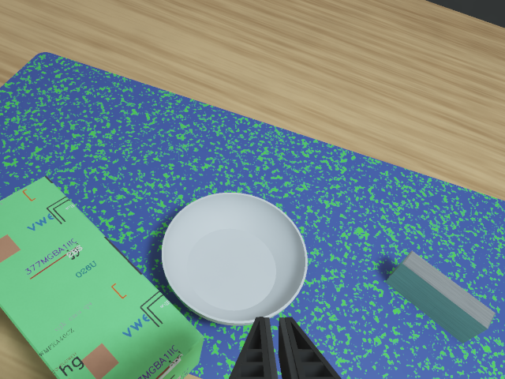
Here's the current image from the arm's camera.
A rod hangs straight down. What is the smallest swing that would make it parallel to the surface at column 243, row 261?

Around 90°

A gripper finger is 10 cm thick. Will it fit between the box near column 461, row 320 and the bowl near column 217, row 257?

No

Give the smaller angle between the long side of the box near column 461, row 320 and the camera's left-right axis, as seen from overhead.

Around 41°

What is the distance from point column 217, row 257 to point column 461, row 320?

Around 16 cm

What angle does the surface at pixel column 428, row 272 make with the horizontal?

Around 0°

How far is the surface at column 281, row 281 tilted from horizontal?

Around 38°

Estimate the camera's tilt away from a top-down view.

Around 38°

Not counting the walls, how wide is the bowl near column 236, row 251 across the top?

Around 9 cm

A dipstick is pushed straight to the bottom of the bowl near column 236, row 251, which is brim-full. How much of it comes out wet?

Around 2 cm

